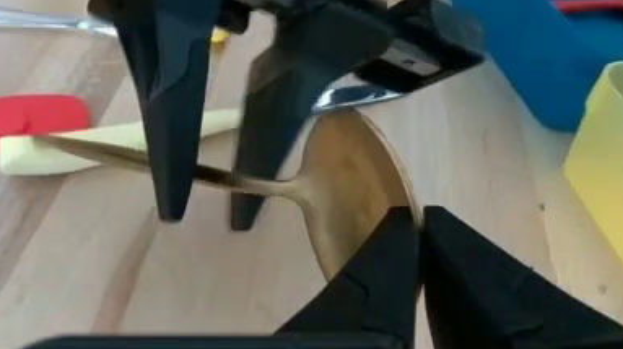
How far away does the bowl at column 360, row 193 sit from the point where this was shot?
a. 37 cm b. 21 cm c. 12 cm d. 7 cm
c
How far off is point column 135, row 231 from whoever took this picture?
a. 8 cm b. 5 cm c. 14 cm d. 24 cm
d
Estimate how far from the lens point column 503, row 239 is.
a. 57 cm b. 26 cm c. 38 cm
b
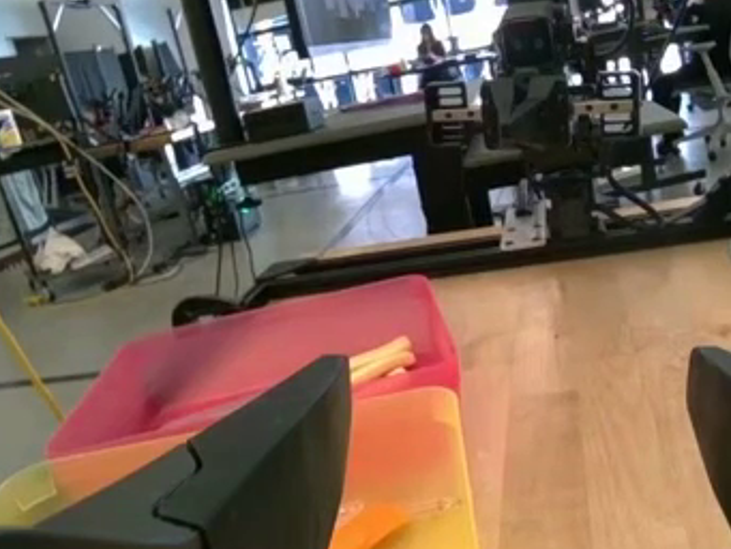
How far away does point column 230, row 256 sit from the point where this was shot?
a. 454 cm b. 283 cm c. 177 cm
a
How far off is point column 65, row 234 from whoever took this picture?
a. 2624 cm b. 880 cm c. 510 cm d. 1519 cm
c
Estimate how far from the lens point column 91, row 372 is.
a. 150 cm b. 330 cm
b
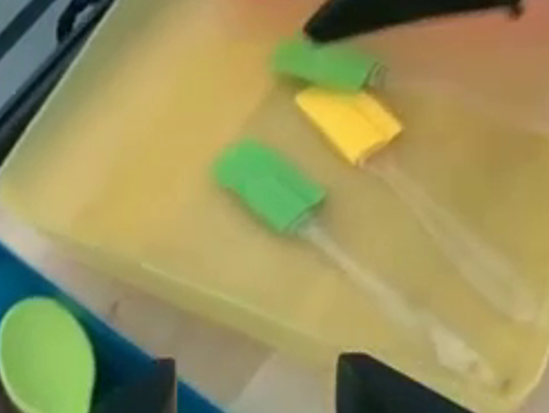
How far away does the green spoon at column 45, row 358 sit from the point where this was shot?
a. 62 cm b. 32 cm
b
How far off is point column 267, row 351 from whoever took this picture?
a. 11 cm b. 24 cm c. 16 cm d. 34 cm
d
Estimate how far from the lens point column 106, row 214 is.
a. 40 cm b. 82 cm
a
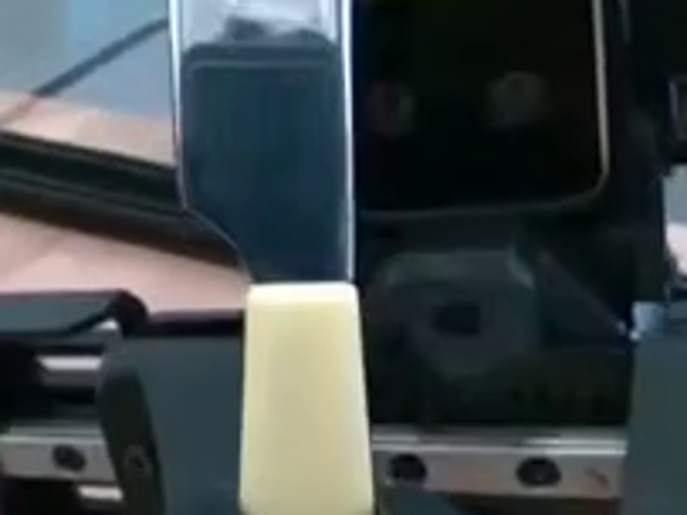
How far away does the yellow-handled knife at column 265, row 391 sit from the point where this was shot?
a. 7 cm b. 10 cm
b
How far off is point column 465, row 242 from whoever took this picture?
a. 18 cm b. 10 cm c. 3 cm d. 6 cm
a
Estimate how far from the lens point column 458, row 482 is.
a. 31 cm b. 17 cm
b
